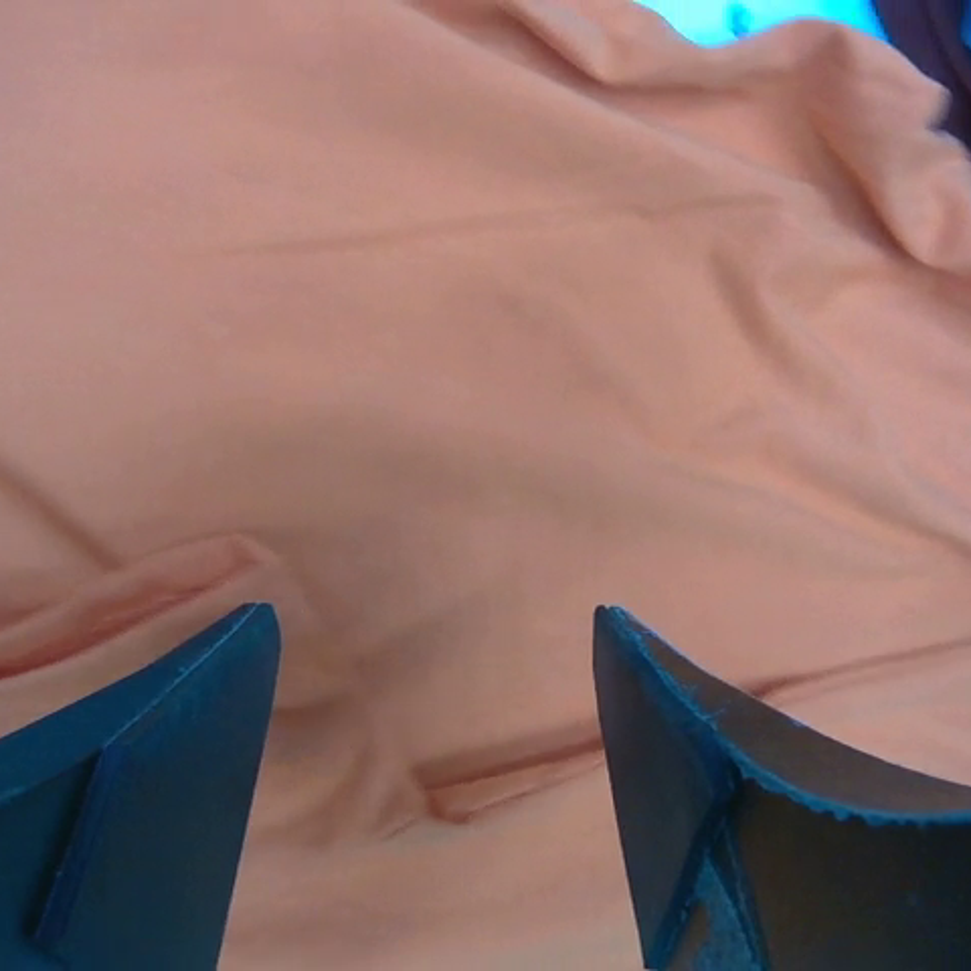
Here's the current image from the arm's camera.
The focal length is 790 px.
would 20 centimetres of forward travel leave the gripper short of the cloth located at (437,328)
nope
